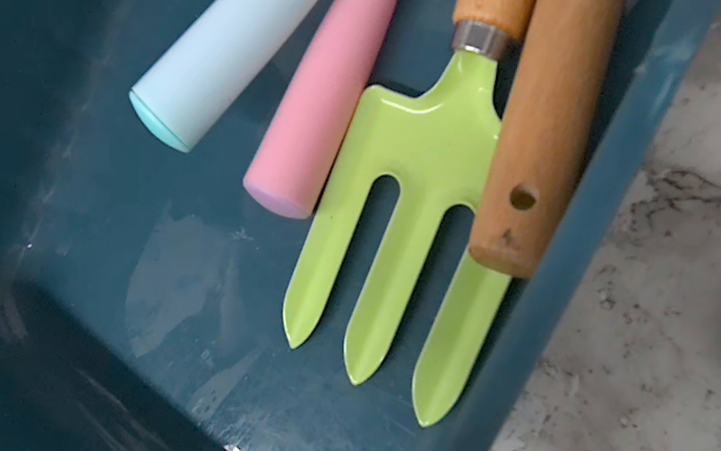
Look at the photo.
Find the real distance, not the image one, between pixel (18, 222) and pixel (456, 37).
21.1 cm.
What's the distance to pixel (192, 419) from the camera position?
22.1 cm.
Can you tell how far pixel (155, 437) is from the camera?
22.3 cm.
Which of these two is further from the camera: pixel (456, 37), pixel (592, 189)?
Pixel (456, 37).
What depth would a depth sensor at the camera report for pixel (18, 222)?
26.9 cm.
